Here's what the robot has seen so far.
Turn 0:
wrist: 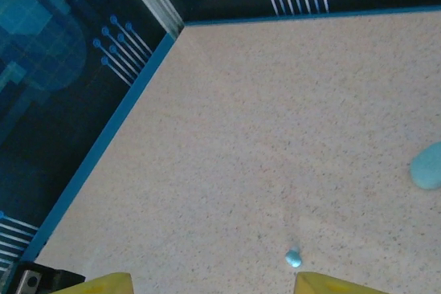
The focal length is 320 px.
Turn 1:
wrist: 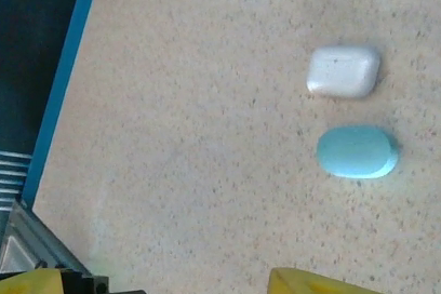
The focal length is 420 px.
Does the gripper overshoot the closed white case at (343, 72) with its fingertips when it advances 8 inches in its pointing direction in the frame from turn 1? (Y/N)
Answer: N
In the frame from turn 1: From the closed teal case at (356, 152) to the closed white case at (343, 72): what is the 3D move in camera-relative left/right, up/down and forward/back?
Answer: 0.0 inches to the left, 2.6 inches up, 0.9 inches forward
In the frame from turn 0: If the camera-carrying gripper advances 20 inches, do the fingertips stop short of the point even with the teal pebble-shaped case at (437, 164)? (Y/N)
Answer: N
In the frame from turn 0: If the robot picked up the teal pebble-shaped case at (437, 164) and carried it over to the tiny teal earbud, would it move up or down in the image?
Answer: Down
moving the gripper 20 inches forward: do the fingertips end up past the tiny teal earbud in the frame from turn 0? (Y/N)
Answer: Y
